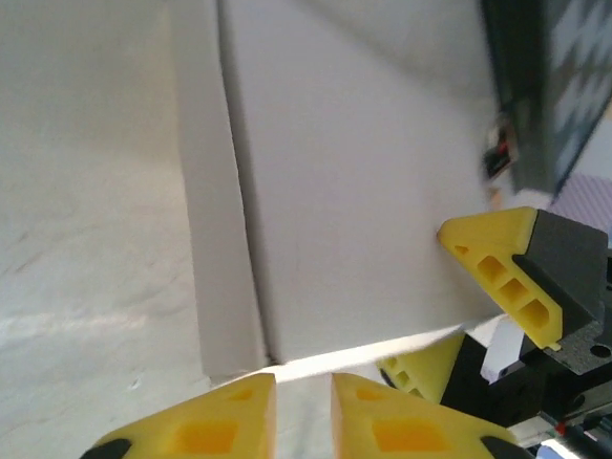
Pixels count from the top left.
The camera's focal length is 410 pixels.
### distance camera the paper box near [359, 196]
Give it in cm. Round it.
15 centimeters

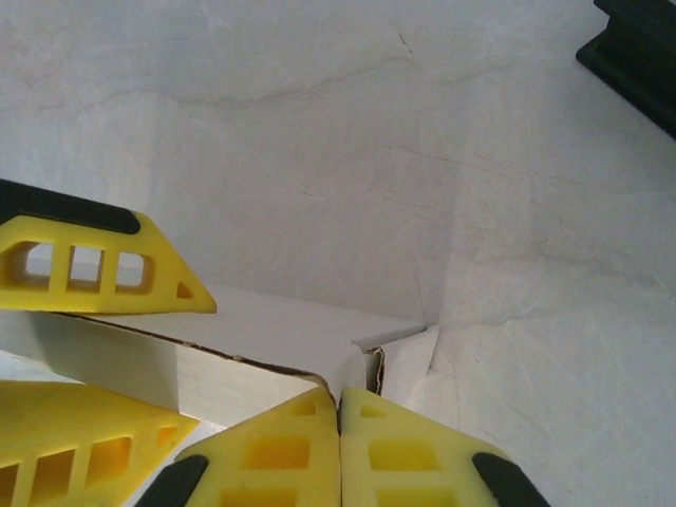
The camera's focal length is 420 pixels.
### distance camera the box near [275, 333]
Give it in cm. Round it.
12 centimeters

